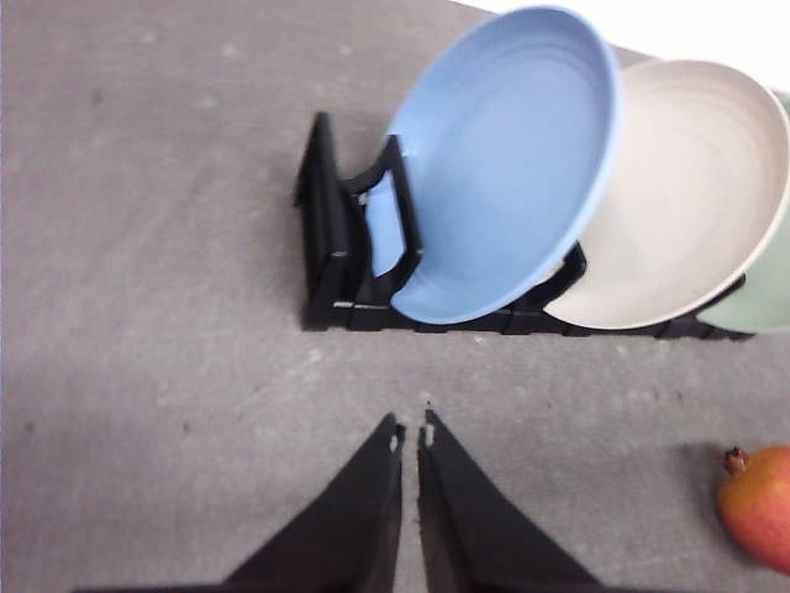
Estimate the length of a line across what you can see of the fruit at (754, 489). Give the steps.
True size ≈ 6.5 cm
Endpoints: (754, 454), (754, 556)
Apparent size = 556 − 454 = 102 px
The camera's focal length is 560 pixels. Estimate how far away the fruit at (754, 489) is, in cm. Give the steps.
Distance from the camera = focal length × true size ÷ apparent size = 560 × 6.5 ÷ 102 = 35.7 cm
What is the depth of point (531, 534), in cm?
8.0
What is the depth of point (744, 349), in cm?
51.1
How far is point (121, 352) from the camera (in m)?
0.316
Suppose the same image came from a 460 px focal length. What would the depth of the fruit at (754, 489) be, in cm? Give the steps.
Distance from the camera = focal length × true size ÷ apparent size = 460 × 6.5 ÷ 102 = 29.3 cm
